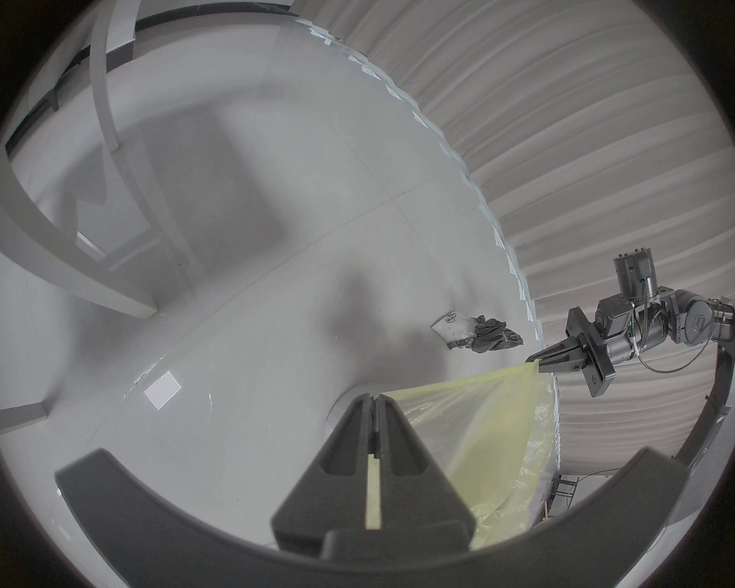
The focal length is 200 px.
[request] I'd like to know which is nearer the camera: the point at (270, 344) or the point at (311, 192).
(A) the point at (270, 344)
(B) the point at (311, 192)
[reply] A
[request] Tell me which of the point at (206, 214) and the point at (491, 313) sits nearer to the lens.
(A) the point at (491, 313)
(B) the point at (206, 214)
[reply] B
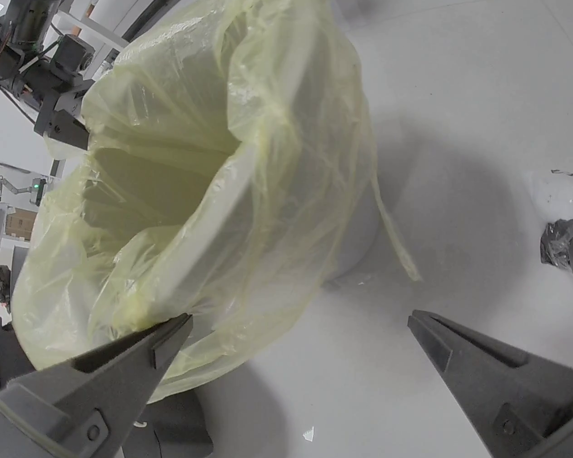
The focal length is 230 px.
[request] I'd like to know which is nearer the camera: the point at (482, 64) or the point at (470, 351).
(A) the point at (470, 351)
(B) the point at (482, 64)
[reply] A
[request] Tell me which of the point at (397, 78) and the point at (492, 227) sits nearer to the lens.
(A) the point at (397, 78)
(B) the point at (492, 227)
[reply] B
